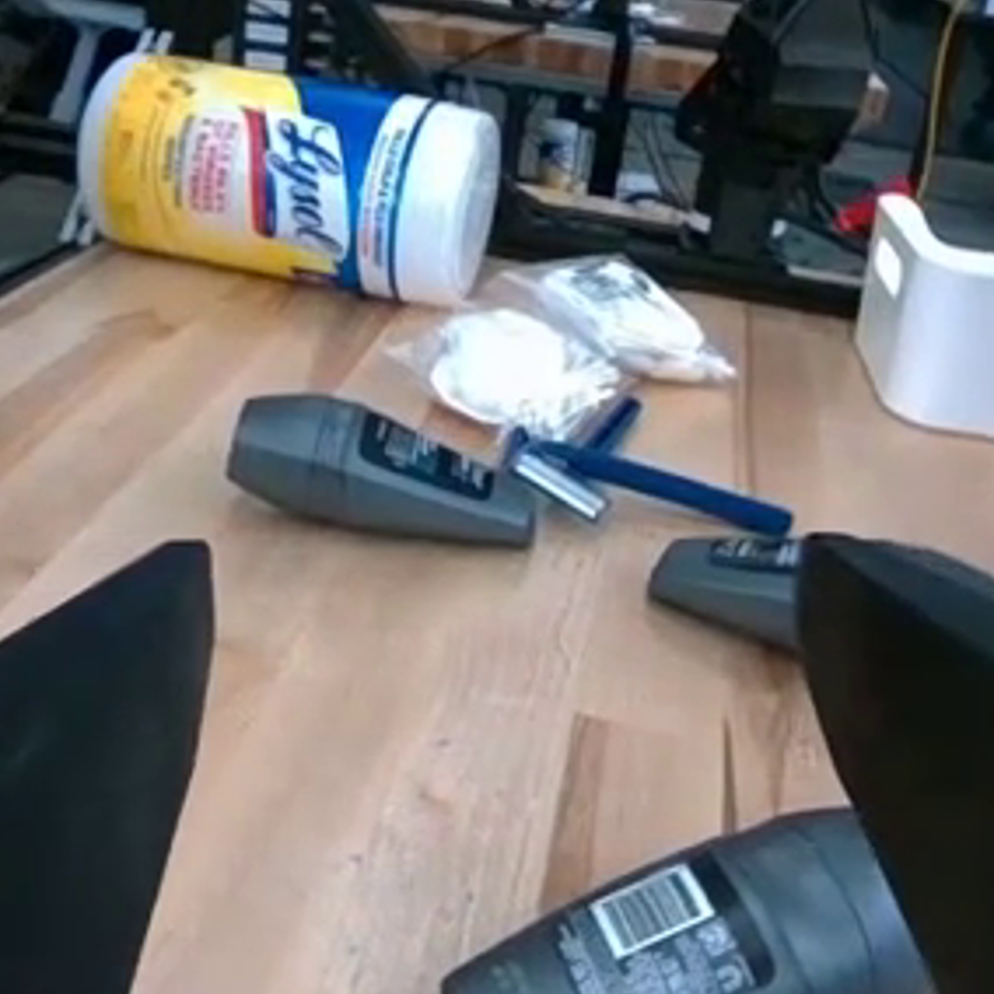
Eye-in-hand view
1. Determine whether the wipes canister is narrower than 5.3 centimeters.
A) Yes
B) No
B)
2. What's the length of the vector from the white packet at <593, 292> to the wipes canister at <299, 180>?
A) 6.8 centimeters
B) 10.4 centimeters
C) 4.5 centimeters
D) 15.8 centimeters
D)
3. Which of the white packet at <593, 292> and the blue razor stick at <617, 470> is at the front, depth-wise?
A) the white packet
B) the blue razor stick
B)
